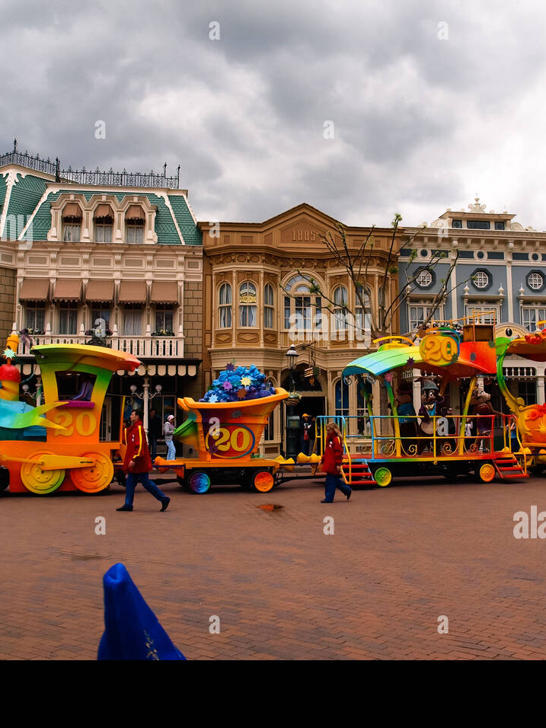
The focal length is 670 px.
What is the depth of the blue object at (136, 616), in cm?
210.0
